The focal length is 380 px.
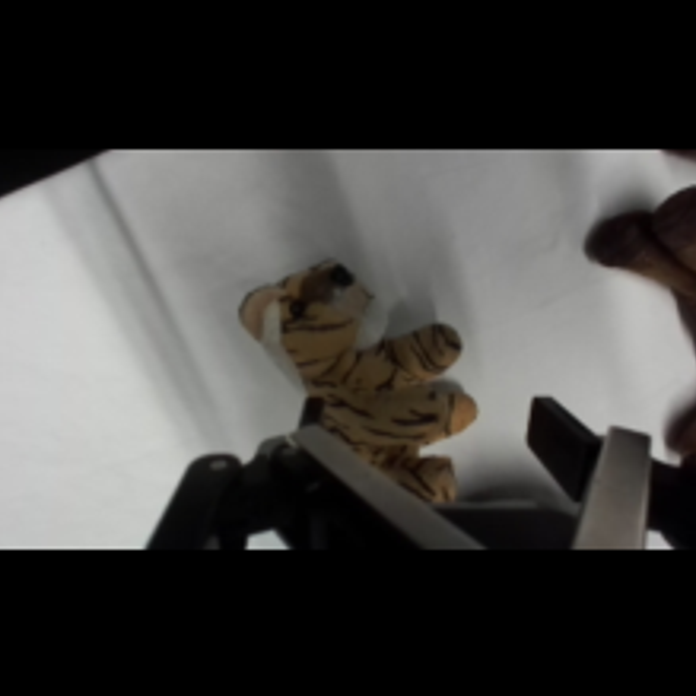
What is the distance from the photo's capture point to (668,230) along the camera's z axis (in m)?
0.19

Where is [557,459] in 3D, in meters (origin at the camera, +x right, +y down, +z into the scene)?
(0.070, 0.037, 0.127)

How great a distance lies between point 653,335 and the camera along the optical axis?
0.25 metres

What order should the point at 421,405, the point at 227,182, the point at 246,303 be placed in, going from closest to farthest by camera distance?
the point at 421,405 → the point at 246,303 → the point at 227,182

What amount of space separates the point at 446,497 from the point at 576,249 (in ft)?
0.55

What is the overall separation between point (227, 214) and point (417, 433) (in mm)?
156

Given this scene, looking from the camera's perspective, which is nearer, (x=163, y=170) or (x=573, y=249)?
(x=163, y=170)

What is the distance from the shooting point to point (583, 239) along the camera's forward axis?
0.753 ft

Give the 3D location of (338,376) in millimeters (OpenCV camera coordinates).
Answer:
(-5, 14, 193)

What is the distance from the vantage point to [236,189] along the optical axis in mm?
213

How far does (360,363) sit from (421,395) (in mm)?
39

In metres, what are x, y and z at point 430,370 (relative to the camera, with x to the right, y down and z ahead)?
(0.045, 0.012, 0.207)

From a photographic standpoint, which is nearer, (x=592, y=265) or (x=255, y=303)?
(x=255, y=303)

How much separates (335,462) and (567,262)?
0.685ft

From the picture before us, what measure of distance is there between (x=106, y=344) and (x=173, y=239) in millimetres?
75

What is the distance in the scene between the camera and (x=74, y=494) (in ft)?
0.81

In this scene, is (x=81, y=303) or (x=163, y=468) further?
(x=163, y=468)

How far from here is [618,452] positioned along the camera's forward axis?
9.7 centimetres

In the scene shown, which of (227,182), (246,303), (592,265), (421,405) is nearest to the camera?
(421,405)

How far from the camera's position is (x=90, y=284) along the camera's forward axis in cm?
21.9

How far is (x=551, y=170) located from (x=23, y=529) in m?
0.40

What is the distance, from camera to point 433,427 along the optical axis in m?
0.17

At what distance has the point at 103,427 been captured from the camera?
239mm
